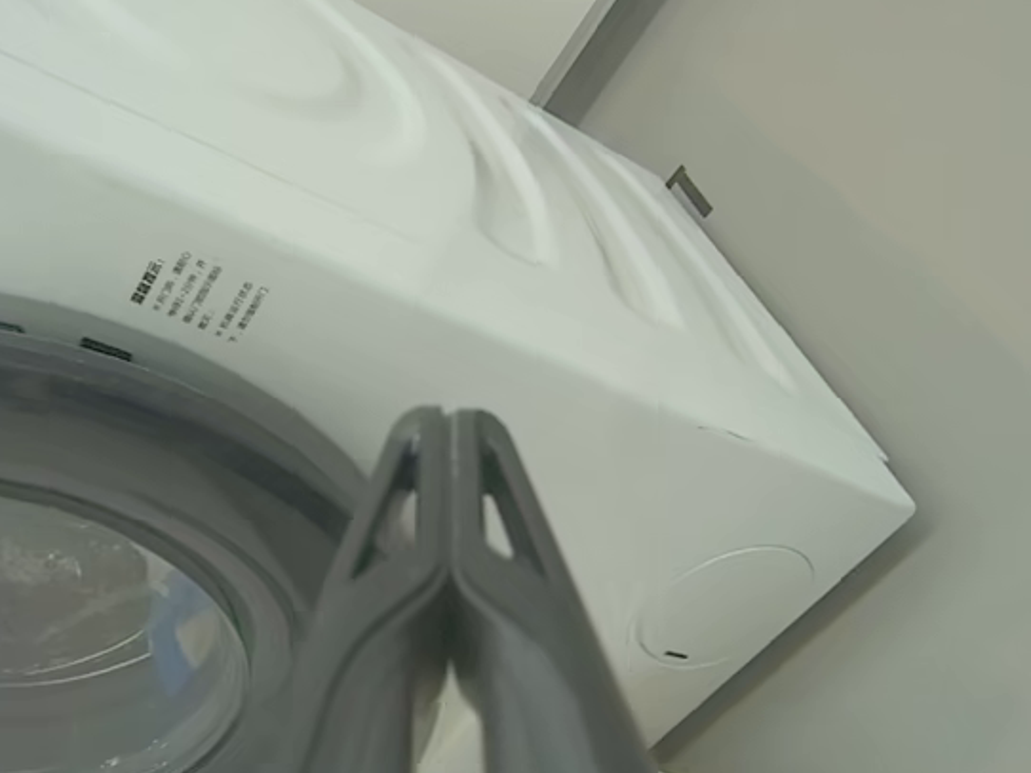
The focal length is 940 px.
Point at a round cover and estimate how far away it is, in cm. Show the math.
Position in the image: (719, 606)
Edge pixels: (664, 658), (793, 550)
Span in pixels = sqrt((793 - 664)^2 + (658 - 550)^2) = 168 px
True span ≈ 9.4 cm
Distance from the camera = focal length * true span / span in pixels = 940 * 9.4 / 168 = 52.6 cm
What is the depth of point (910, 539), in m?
0.500
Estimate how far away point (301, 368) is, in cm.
35.7
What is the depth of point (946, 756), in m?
0.451
